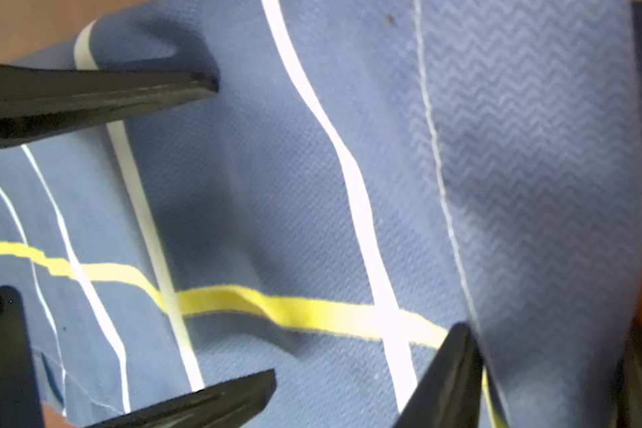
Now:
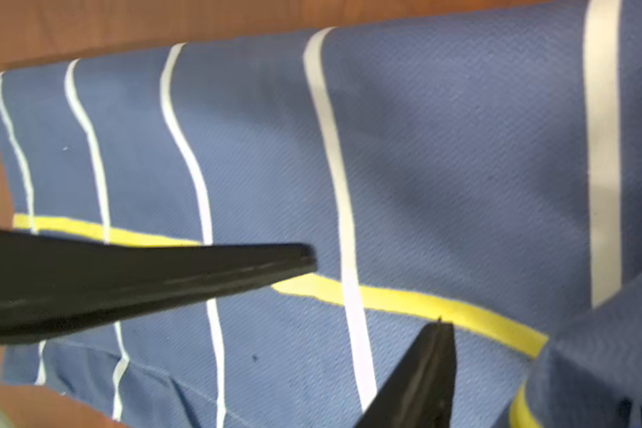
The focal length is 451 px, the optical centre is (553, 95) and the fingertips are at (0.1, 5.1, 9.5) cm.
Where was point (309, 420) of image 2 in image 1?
[95, 372]
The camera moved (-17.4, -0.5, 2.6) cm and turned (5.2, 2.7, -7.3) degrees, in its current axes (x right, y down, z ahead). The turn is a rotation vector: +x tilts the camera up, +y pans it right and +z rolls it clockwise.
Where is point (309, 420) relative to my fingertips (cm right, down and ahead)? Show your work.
In image 1: (95, 372)
Lens distortion: small
With the camera's turn undone = (95, 372) rotated by (-5.2, -2.7, 7.3) degrees = (-19, 379)
Shift in x = -19 − 309 = -328 px
Pixels from centre = -19 − 553 = -572 px
Depth = (focal length × move right − pixels from centre × move ahead) ÷ shift = (451 × (-17.4) − (-572) × 2.6) ÷ (-328) = (-7847.4 − (-1487.2)) ÷ (-328) = -6360.2 ÷ (-328) = 19.4 cm
Right of the camera ≈ -10.5 cm
Down from the camera ≈ 13.1 cm
Offset = (right, down, depth) − fingertips = (-10.5, 13.1, 19.4) − (0.1, 5.1, 9.5) = (-10.6, 8.0, 9.9) cm
Between the fingers? no
